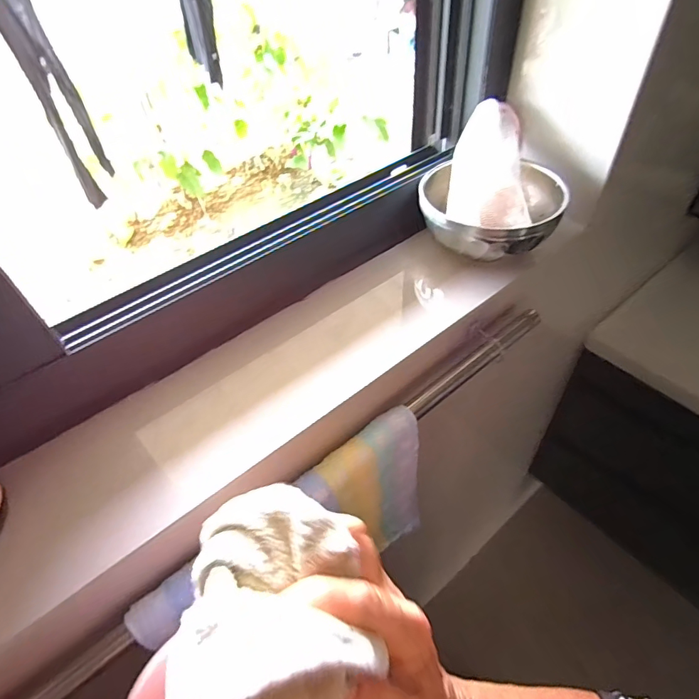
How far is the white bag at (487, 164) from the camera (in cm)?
46.0
